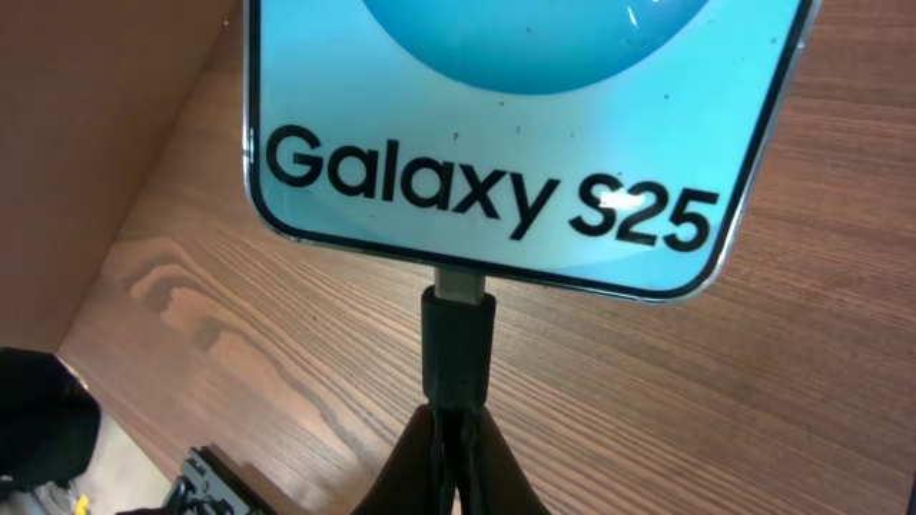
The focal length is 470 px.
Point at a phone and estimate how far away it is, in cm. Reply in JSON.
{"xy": [507, 138], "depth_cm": 6.1}
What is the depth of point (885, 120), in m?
0.325
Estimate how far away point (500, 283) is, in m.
0.418
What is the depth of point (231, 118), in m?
0.693
